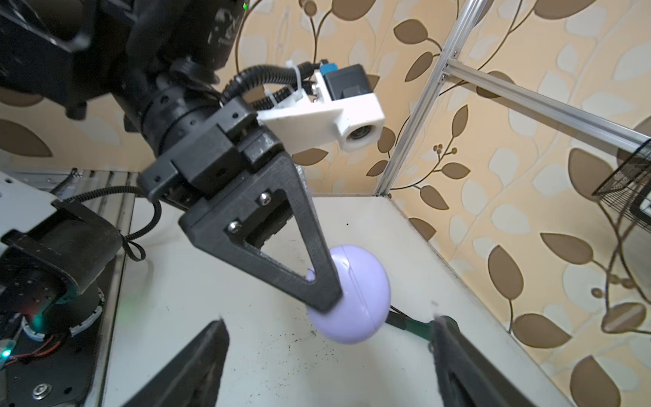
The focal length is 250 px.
Prompt: Is the case @ (353, 296) nearer the camera than the point at (422, 370) is? Answer yes or no.
Response: Yes.

Prompt: Please tell me the depth of the point at (235, 357) as seen from the camera. Answer in a sentence.
Response: The camera sees the point at (235, 357) at a depth of 0.361 meters.

Prompt: How far does the camera sit from the point at (432, 38)? Answer in a sentence.
Response: In this image, the depth of the point at (432, 38) is roughly 0.658 meters.

Prompt: I'm trying to tell which is farther from the camera, the point at (144, 113) or the point at (607, 402). Answer in a sentence.
Response: Of the point at (144, 113) and the point at (607, 402), the one sitting further away is the point at (607, 402).

Prompt: More than 0.2 meters between the camera and the point at (42, 330)? Answer yes or no.
Response: Yes.

Prompt: Estimate the distance that separates the point at (42, 330) and the case @ (353, 296). Tell me briefly.
Response: Straight-line distance, the point at (42, 330) to the case @ (353, 296): 0.356 meters.

